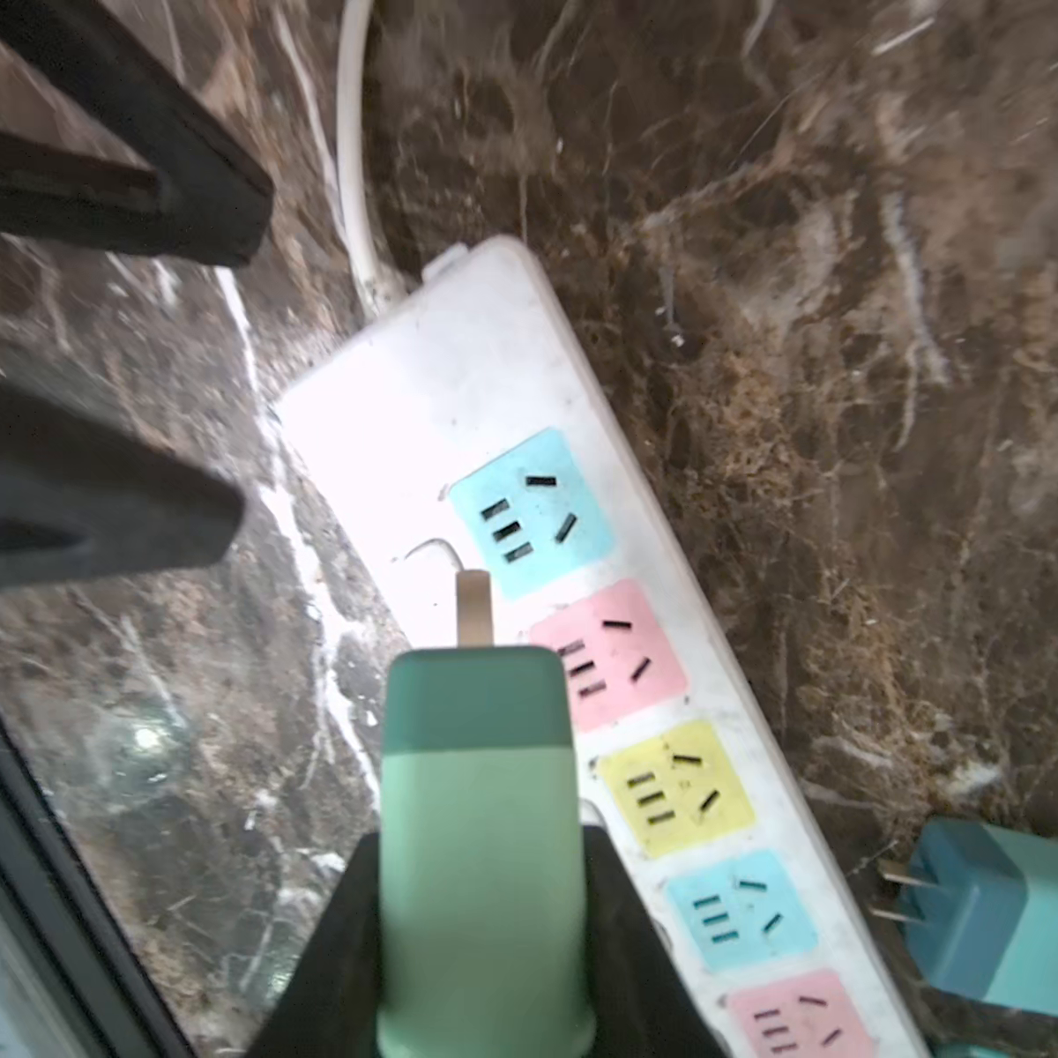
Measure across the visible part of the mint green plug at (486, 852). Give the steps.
Real size ≈ 2.6 cm
Edge pixels: (380, 852), (582, 852)
Size in the image = 582 - 380 = 202 px
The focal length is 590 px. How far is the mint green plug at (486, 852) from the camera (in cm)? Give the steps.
Depth = focal length × real size / size in the image = 590 × 2.6 / 202 = 7.6 cm
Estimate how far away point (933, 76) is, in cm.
14.2
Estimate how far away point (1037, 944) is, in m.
0.163
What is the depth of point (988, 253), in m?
0.149
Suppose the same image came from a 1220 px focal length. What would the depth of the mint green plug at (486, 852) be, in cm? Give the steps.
Depth = focal length × real size / size in the image = 1220 × 2.6 / 202 = 15.7 cm
